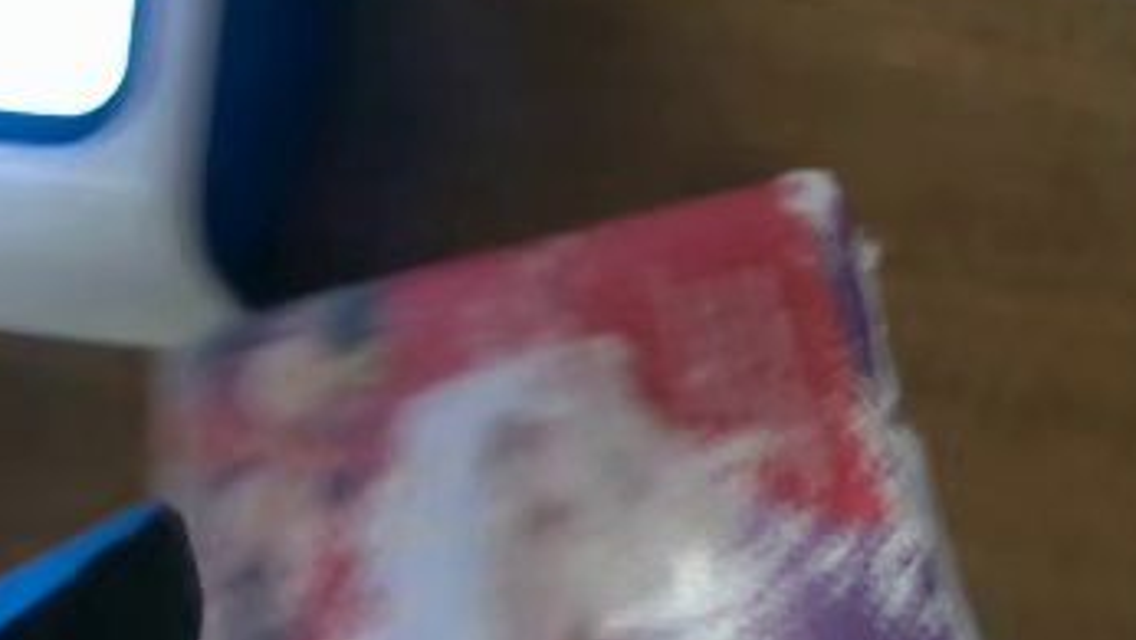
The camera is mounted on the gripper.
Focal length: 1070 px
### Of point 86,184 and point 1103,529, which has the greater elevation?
point 86,184

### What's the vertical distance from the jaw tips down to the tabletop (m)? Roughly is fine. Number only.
0.13

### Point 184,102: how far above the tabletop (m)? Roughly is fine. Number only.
0.06

